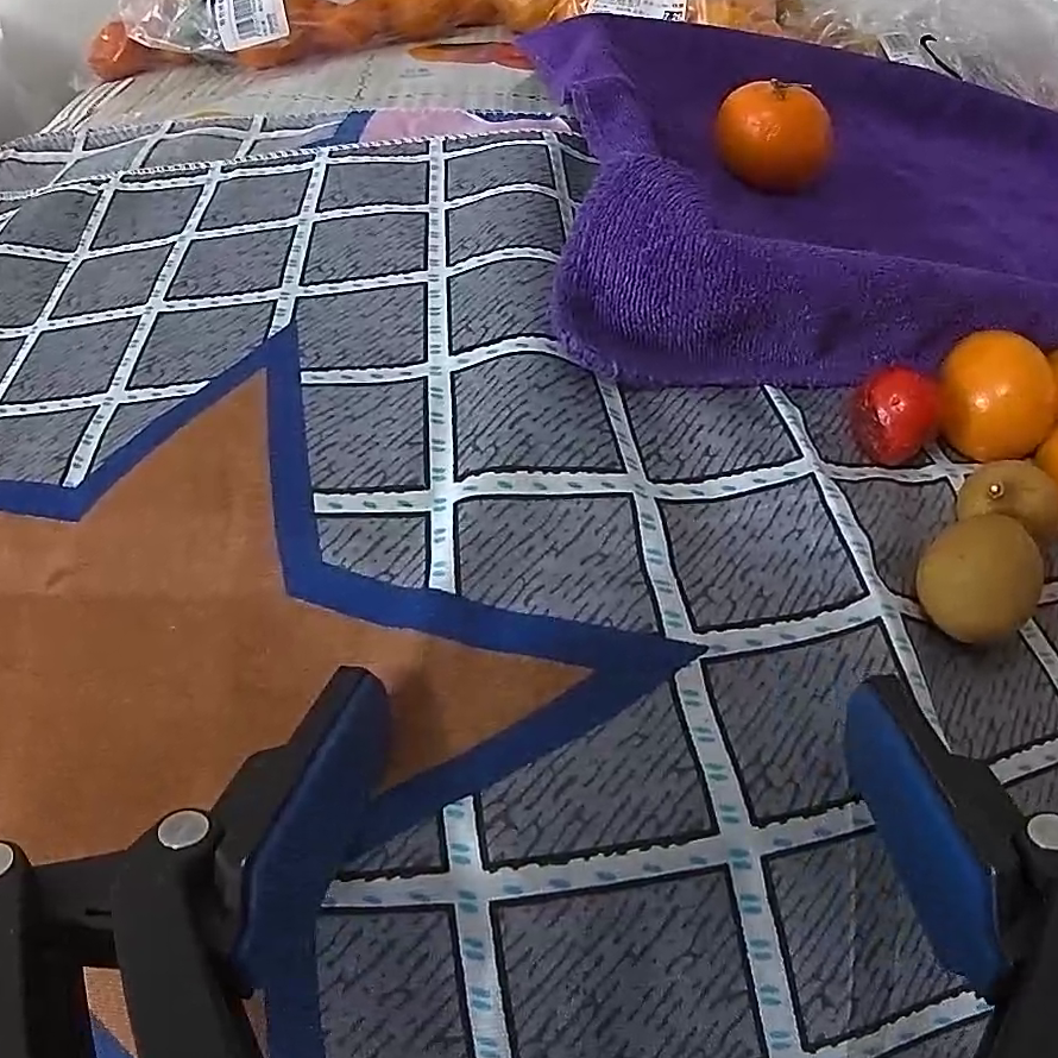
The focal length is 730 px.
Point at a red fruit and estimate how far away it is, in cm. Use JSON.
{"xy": [892, 414], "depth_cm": 15.8}
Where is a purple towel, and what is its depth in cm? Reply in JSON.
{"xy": [931, 232], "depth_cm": 24.5}
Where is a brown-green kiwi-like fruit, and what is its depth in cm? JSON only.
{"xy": [977, 575], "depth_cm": 12.9}
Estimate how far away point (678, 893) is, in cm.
9.8
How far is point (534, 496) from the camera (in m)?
0.144
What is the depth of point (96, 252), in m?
0.188
